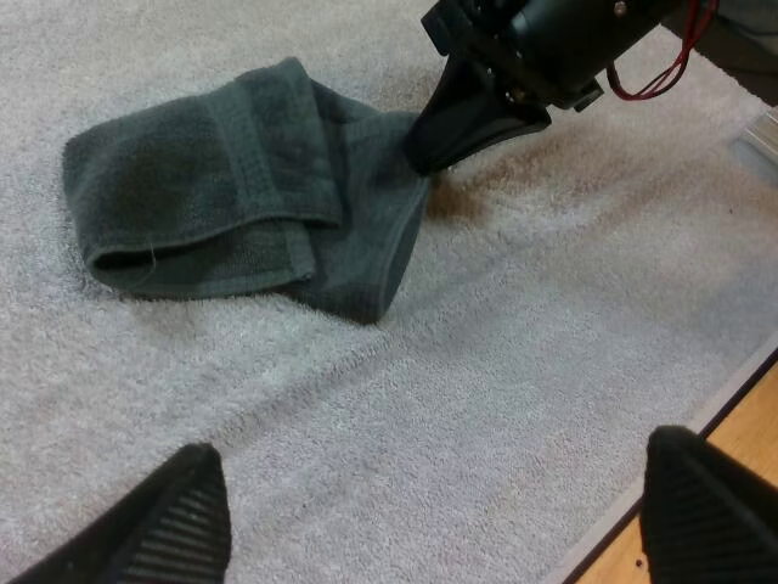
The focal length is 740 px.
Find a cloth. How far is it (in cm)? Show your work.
Pixel: (265, 183)
Opposite edges: (63, 158), (424, 201)
Size in pixels = √((424 − 63)² + (201 − 158)²) = 364 px
Actual size ≈ 19.5 cm
Distance = focal length × actual size ÷ size in pixels = 740 × 19.5 ÷ 364 = 39.6 cm
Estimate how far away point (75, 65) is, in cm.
45.5
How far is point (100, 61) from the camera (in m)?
0.462
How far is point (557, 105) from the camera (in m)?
0.369
